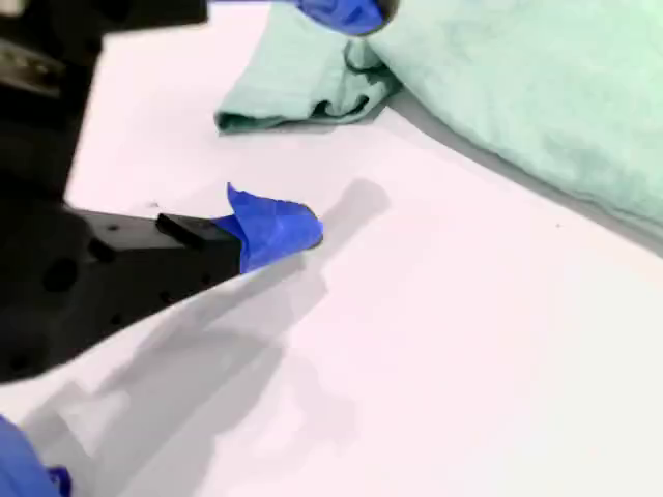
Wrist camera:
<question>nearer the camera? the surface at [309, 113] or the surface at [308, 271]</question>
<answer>The surface at [308, 271], I think.</answer>
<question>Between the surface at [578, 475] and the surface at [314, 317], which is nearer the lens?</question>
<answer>The surface at [578, 475] sits closer.</answer>
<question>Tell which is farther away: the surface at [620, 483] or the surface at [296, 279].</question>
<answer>The surface at [296, 279], it's more distant.</answer>
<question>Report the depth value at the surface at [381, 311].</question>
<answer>I'd estimate 14.1 cm.</answer>
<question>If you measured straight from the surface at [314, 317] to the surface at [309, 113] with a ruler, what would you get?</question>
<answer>Around 10.5 cm.</answer>
